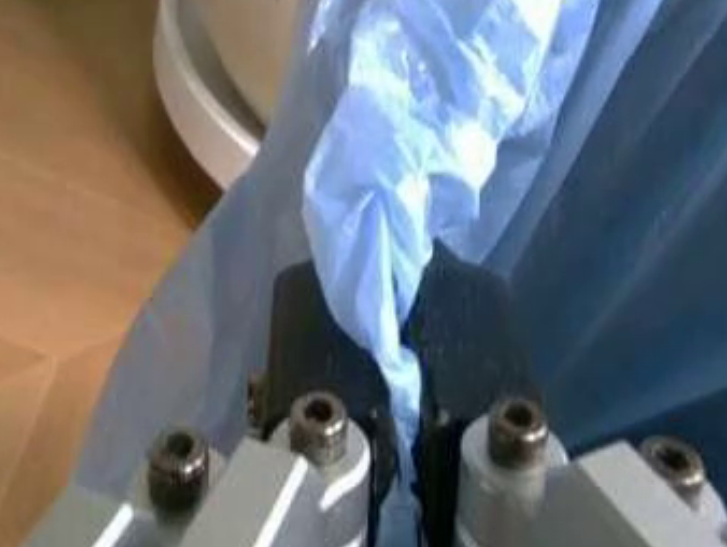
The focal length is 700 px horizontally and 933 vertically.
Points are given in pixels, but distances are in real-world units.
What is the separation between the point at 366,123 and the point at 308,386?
30 mm

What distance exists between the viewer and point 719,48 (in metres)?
0.188

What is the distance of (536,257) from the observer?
21.8cm

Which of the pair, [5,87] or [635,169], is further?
[5,87]

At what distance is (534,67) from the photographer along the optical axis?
4.81 inches

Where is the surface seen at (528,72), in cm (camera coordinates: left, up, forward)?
(-2.8, 2.6, 12.1)

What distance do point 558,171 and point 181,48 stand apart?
0.486 m

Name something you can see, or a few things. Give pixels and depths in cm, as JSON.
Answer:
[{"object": "light-blue bag", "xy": [648, 158], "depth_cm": 20.3}]

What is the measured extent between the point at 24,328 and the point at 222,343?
0.461 meters

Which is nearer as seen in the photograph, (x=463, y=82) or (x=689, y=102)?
(x=463, y=82)

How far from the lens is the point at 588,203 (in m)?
0.209

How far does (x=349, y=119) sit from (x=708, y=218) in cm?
15.0

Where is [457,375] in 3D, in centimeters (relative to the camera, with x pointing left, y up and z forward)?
(-1.3, -1.1, 10.1)

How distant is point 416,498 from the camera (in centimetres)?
10.2

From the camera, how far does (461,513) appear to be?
94mm

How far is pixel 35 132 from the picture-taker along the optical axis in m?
0.639

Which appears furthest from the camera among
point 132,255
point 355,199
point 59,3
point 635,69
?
point 59,3

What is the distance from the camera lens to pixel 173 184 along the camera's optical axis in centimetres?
66.9
